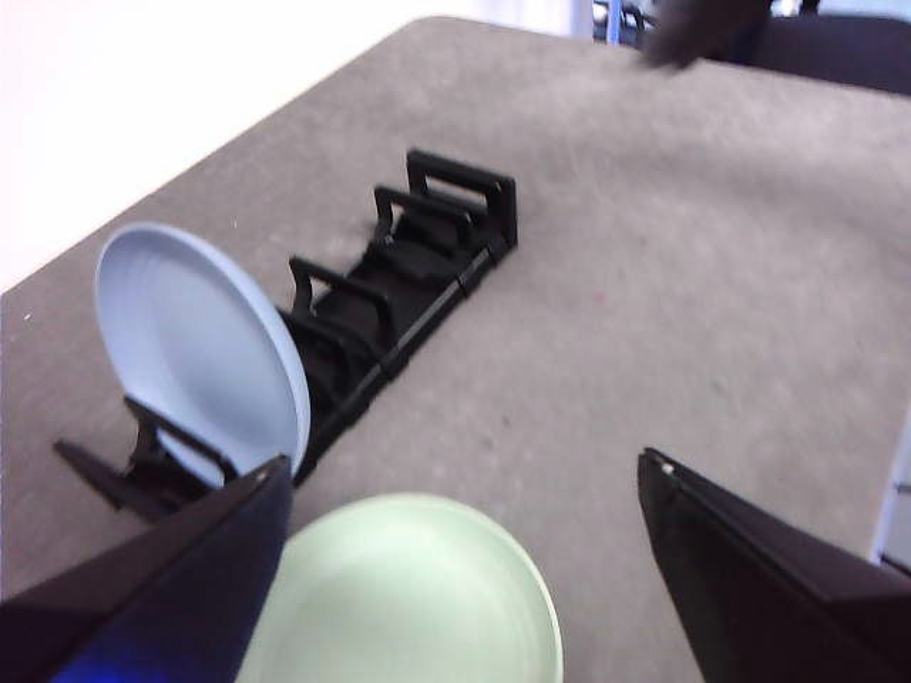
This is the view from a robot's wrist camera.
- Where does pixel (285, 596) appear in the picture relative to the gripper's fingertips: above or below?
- below
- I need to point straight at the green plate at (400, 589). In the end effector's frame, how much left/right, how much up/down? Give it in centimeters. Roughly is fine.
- 4 cm left and 22 cm down
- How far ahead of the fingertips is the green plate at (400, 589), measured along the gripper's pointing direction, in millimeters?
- ~219 mm
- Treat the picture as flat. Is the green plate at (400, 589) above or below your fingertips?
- below
